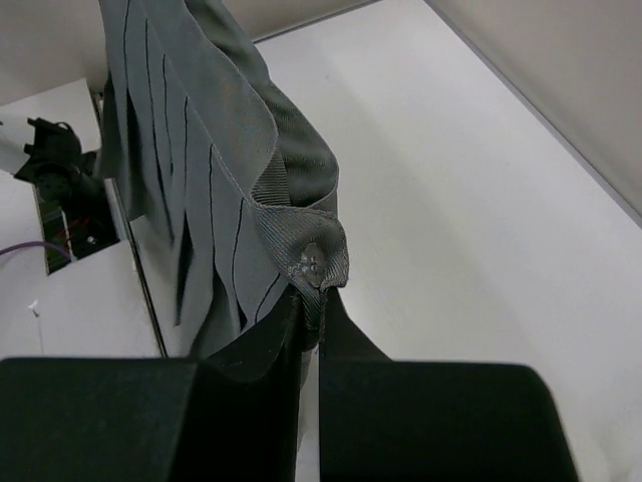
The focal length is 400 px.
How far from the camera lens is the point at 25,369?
3.3 cm

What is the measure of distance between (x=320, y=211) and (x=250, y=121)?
65 mm

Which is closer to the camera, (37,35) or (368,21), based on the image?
(37,35)

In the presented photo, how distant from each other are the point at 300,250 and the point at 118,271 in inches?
21.49

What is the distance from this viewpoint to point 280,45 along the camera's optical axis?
0.800m

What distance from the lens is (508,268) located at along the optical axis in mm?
571

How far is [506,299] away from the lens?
551 mm

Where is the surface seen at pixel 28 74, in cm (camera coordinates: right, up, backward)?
(-56.0, 30.3, -72.3)

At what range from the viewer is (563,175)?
639 mm

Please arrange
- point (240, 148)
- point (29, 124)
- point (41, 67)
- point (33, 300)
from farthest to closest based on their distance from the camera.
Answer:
point (41, 67) → point (33, 300) → point (29, 124) → point (240, 148)

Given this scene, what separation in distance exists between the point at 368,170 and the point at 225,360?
1.970 ft

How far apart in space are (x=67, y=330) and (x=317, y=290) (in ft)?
1.865

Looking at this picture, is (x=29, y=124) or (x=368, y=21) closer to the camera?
(x=29, y=124)

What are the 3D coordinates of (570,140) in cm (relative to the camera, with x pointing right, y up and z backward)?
(41.2, 16.8, -66.8)

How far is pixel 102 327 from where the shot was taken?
549 mm

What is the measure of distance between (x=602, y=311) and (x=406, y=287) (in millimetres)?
270

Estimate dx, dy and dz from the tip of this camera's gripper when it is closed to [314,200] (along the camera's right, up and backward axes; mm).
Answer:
(0, 34, -6)

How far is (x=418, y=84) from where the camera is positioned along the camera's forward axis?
2.416ft

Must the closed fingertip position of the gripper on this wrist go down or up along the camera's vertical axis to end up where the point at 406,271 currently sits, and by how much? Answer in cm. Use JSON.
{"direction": "down", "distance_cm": 2.9}

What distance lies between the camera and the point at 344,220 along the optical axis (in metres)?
0.613

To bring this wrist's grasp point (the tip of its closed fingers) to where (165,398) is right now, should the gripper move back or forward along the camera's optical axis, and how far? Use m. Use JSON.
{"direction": "back", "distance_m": 0.117}

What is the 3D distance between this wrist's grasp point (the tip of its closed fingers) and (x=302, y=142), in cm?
6.5

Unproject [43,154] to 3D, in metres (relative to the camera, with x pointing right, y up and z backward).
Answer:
(-0.379, 0.111, -0.514)

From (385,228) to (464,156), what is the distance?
0.643 ft

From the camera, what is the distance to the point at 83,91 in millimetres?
755

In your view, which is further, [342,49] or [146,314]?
[342,49]

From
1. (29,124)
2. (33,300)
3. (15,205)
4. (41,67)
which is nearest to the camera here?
(29,124)
